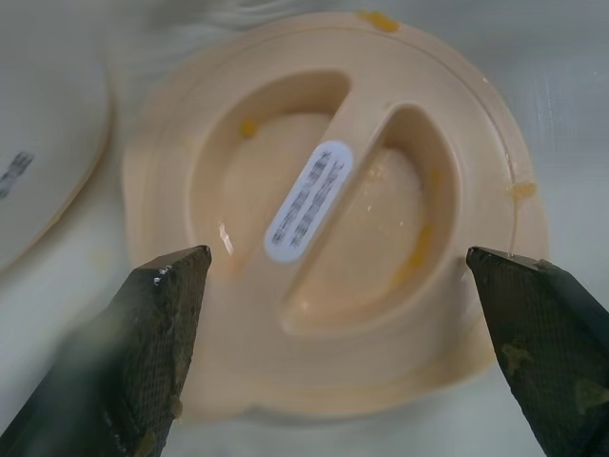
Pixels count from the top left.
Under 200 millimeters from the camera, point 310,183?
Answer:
Yes
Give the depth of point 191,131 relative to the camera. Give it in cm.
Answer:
Roughly 12 centimeters
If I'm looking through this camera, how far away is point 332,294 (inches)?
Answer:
Roughly 4 inches
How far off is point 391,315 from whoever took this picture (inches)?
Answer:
Roughly 4 inches
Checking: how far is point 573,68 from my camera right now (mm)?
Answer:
Roughly 124 millimeters
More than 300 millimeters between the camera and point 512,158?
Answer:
No
